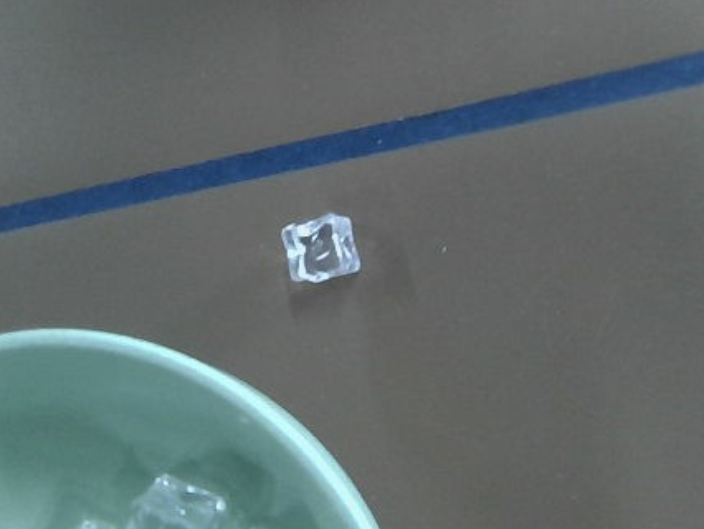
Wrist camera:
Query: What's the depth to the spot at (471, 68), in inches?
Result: It's 10 in away.
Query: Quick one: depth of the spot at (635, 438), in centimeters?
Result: 23 cm from the camera.
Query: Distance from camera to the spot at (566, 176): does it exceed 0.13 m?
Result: Yes.
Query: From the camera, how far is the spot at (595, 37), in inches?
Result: Estimated at 9 in.
